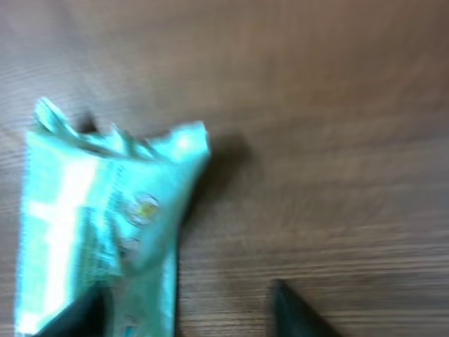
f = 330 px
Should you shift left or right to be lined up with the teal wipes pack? Left
